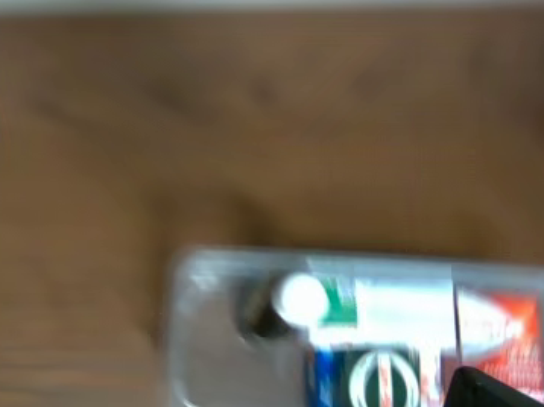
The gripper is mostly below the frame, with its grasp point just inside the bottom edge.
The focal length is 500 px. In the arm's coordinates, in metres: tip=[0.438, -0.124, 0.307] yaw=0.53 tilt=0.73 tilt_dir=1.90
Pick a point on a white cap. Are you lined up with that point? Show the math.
White cap: at (303, 304)
Where the gripper would land if lowered straight down: (128, 361)
Error right in the picture ≈ 0.104 m
Error up in the picture ≈ 0.037 m
Picture right, in the arm's axes = (cos(yaw), sin(yaw)) = (cos(0.53), sin(0.53)) = (0.863, 0.506)
Picture up, in the arm's axes = (-sin(yaw), cos(yaw)) = (-0.506, 0.863)
Move = error right * picture right + error up * picture up = 0.104 * (0.863, 0.506) + 0.037 * (-0.506, 0.863) = (0.071, 0.085) m
New position = tip + move = (0.438, -0.124) + (0.071, 0.085) = (0.509, -0.039) m
Distance to move = sqrt(0.071^2 + 0.085^2) = 0.111 m
Lined up (within 0.02 m)? 0.111 >= 0.02, so no
